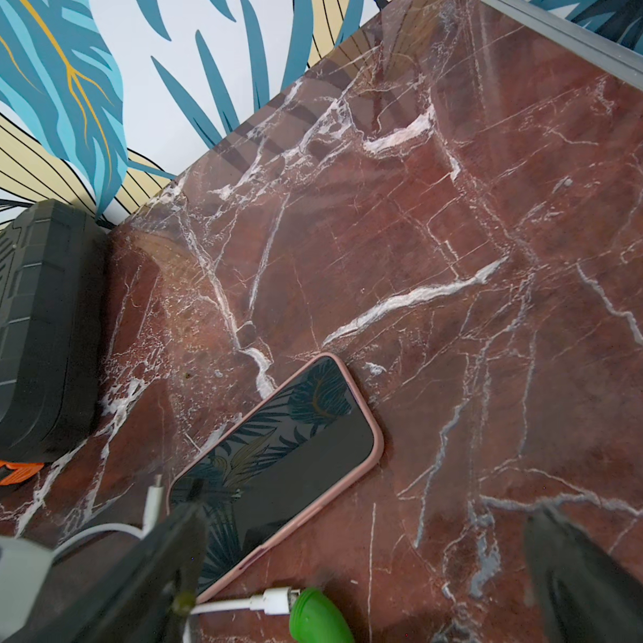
Q1. How much do the fingers need to go left or right to get in line with the phone at (281, 462)?
A1. 5.1 cm to the left, approximately.

Q2. How far from the camera would you say the phone at (281, 462) is?
A2. 21.9 cm.

